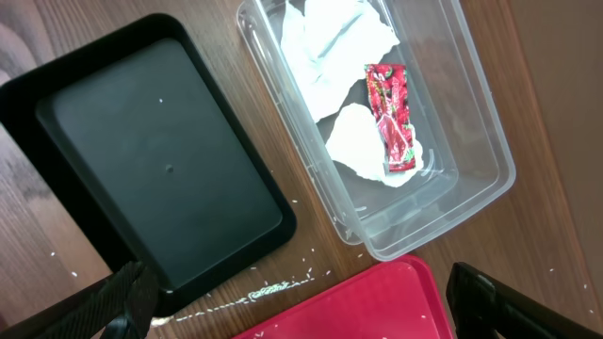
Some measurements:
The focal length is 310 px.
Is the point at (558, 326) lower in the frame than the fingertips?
Yes.
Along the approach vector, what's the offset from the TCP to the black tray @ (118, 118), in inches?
Around 10 inches.
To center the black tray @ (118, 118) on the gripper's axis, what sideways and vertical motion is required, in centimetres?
20 centimetres left; 2 centimetres down.
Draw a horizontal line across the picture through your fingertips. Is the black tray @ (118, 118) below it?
No.
